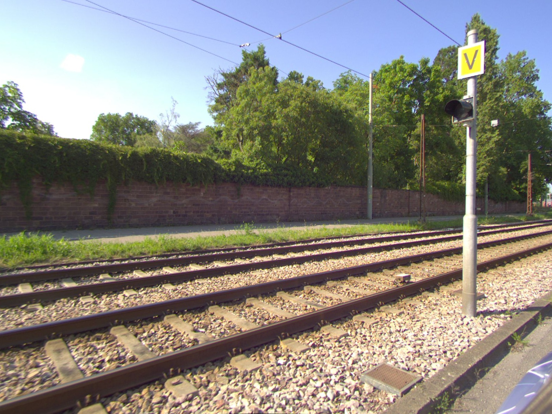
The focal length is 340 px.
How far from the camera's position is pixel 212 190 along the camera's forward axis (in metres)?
16.6

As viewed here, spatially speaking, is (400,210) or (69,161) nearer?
(69,161)

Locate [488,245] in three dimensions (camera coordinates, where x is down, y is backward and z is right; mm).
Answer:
(1321, -12443, 7540)

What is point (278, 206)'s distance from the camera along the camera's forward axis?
19.7 metres

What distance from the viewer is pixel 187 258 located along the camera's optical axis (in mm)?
7958

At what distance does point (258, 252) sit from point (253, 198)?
362 inches

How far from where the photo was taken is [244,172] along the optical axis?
17.4 metres

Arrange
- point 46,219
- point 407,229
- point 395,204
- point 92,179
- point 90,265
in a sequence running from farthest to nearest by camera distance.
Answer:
point 395,204
point 407,229
point 92,179
point 46,219
point 90,265

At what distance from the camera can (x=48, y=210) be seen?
12.0 m

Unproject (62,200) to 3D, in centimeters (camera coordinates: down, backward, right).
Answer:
(-24, -1233, -784)

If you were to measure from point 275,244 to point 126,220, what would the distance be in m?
6.61

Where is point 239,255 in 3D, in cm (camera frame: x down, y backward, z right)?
(124, -904, -96)

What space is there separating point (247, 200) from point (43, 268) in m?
11.8

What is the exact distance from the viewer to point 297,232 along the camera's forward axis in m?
13.6

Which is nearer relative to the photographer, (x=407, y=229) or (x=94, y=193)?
(x=94, y=193)

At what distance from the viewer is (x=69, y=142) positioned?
12.3m

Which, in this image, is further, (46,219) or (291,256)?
(46,219)

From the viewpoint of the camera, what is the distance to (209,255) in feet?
29.3

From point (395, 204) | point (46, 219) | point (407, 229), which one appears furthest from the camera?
point (395, 204)

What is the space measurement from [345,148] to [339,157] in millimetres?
884

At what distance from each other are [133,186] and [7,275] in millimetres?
7832

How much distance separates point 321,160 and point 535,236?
11452mm

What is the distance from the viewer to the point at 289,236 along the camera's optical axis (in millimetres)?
12727
